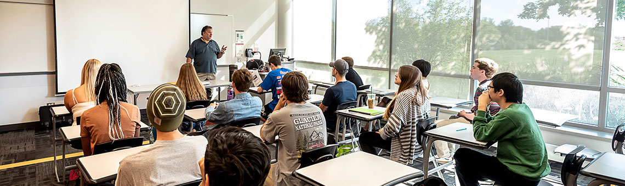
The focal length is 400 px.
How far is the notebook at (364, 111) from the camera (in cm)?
389.8
